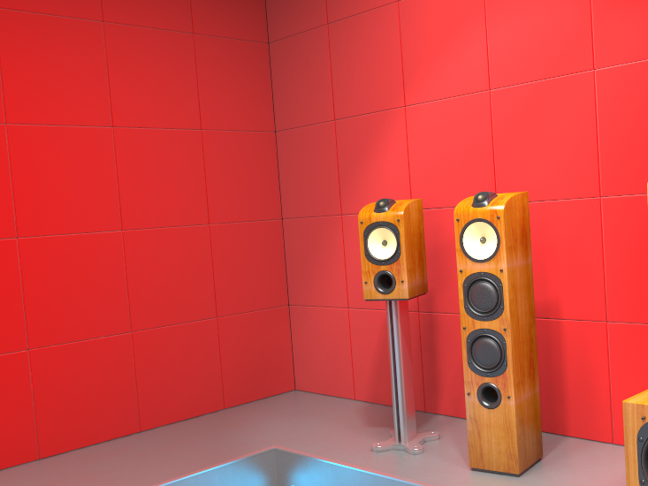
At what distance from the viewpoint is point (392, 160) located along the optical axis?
387 cm

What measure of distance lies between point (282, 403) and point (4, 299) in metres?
1.53

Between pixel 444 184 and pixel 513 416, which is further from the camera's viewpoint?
pixel 444 184

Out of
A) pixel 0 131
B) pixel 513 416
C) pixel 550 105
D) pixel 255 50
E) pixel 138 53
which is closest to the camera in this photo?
pixel 513 416

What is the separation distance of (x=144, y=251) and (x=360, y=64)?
1429mm

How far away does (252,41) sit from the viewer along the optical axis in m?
4.44

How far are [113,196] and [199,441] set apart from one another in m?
1.24

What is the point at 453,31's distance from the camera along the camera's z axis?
3.53 metres

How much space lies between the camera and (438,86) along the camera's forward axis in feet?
11.9

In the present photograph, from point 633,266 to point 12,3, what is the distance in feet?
9.40

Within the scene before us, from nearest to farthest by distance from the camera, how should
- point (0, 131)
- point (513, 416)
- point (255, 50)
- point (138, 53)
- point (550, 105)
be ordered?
point (513, 416)
point (550, 105)
point (0, 131)
point (138, 53)
point (255, 50)

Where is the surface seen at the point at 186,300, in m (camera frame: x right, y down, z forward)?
(-0.71, 0.30, 4.10)

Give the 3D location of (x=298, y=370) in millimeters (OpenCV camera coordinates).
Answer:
(-147, 741, 4543)

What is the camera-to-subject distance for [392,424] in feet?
12.0

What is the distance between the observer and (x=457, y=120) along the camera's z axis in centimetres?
355

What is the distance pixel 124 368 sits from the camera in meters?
3.86

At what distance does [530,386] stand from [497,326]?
298 millimetres

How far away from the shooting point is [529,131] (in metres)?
3.28

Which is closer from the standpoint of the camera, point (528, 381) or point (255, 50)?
point (528, 381)

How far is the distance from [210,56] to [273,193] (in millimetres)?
814

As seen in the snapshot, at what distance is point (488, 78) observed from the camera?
11.2 ft

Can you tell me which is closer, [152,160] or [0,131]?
[0,131]

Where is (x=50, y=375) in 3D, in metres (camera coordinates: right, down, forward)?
(-1.24, 0.61, 3.62)
